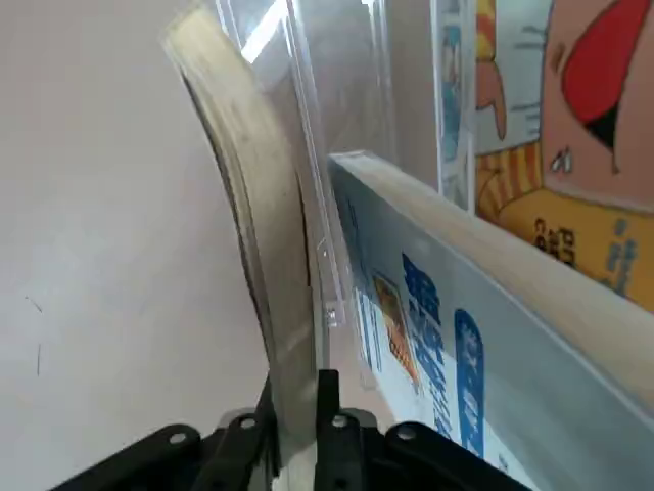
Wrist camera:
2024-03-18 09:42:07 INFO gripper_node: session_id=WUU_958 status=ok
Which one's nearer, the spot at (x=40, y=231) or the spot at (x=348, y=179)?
The spot at (x=348, y=179).
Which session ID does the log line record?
The session ID is WUU_958.
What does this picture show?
A black gripper is holding a book by its end, with other books and a clear plastic holder beside it.
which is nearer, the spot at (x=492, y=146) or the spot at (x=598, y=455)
The spot at (x=598, y=455).
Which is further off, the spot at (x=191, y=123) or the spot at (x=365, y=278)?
The spot at (x=191, y=123).
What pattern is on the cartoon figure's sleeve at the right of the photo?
Stripes
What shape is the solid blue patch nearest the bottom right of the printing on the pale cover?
It is a long, narrow shape with a rounded end.
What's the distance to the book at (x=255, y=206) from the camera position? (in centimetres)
10.9 cm.
